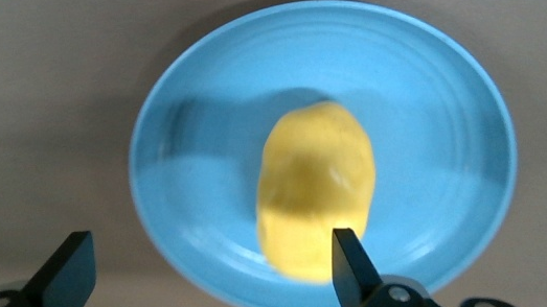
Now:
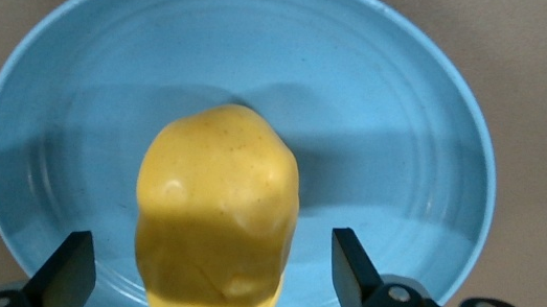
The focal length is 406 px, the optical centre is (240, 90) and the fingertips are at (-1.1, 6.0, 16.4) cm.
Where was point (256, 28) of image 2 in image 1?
[345, 48]
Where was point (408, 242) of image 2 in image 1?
[454, 190]
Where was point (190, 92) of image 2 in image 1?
[292, 92]
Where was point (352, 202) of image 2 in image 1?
[409, 168]
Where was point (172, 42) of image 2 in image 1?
[282, 55]
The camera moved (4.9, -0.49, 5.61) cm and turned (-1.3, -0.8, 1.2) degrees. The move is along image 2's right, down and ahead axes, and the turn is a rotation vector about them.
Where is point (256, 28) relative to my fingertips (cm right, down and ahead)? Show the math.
Same point in image 1: (345, 48)
Lens distortion: small
Corrected for the turn = (345, 48) rotated by (1.3, 0.8, -1.2) degrees = (350, 36)
Shift in x = 350 − 256 = 94 px
Pixels from centre = 350 − 240 = 110 px
Depth = (focal length × move right − pixels from centre × move ahead) ÷ shift = (406 × 4.9 − 110 × 5.61) ÷ 94 = (1989.4 − 617.1) ÷ 94 = 1372.3 ÷ 94 = 14.6 cm
Right of the camera = (x − centre x) × depth ÷ focal length = (256 − 240) × 14.6 ÷ 406 = 0.6 cm
Down from the camera = (y − centre y) × depth ÷ focal length = (28 − 90) × 14.6 ÷ 406 = -2.2 cm
Offset = (right, down, depth) − fingertips = (0.6, -2.2, 14.6) − (-1.1, 6.0, 16.4) = (1.7, -8.2, -1.8) cm
If I closed now, would that point be between the fingertips? no
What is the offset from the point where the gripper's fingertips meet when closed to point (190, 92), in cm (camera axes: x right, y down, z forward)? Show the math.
Same point in image 1: (292, 92)
Lens distortion: small
Corrected for the turn = (292, 92) rotated by (1.3, 0.8, -1.2) degrees = (298, 82)
Shift in x = 298 − 190 = 108 px
Pixels from centre = 298 − 240 = 58 px
Depth = (focal length × move right − pixels from centre × move ahead) ÷ shift = (406 × 4.9 − 58 × 5.61) ÷ 108 = (1989.4 − 325.38) ÷ 108 = 1664.02 ÷ 108 = 15.4 cm
Right of the camera = (x − centre x) × depth ÷ focal length = (190 − 240) × 15.4 ÷ 406 = -1.9 cm
Down from the camera = (y − centre y) × depth ÷ focal length = (92 − 90) × 15.4 ÷ 406 = 0.1 cm
Offset = (right, down, depth) − fingertips = (-1.9, 0.1, 15.4) − (-1.1, 6.0, 16.4) = (-0.8, -5.9, -1.0) cm
If I closed now, would that point be between the fingertips? no
